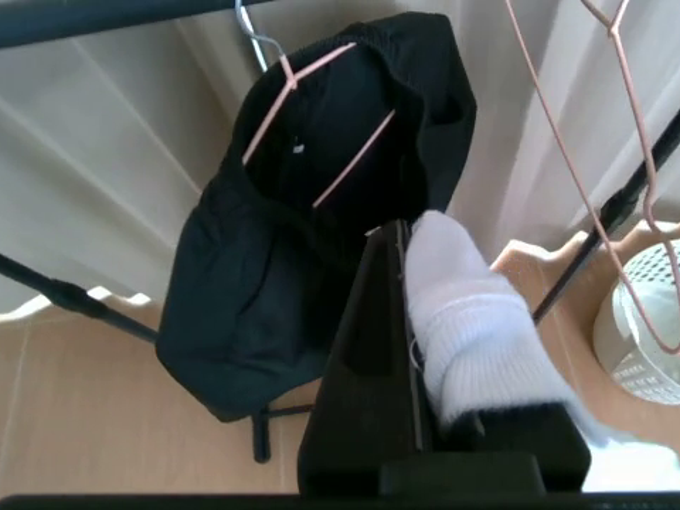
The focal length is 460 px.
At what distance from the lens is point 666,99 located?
0.813 m

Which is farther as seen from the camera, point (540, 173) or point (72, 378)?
point (72, 378)

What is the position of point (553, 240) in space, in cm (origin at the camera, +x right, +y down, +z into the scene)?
(66.0, -4.7, 137.8)

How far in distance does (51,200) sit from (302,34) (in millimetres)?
655

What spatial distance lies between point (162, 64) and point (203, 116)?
0.113m

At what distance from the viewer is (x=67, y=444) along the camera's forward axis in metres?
1.464

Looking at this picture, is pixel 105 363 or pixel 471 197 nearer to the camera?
pixel 471 197

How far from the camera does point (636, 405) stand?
1.205m

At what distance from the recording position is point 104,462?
141.8 cm

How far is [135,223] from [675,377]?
57.07 inches

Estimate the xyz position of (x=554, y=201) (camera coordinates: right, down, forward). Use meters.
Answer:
(0.577, -0.144, 1.197)

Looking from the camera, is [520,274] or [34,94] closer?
[34,94]

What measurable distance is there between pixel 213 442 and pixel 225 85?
41.98 inches

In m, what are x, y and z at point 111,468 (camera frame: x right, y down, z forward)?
(-0.663, 0.623, 1.407)

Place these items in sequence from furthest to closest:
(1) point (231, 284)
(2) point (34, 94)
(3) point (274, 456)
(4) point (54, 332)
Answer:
(4) point (54, 332) → (3) point (274, 456) → (2) point (34, 94) → (1) point (231, 284)

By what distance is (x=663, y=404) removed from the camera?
1.192 meters

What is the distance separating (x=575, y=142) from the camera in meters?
0.964

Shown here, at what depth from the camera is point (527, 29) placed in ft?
2.194

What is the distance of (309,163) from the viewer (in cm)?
47.7

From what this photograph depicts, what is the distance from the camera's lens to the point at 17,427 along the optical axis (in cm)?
151.8

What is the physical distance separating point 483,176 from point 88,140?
786 millimetres

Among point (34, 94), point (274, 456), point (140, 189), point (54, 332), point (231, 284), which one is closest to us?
point (231, 284)

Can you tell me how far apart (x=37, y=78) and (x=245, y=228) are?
53.3cm
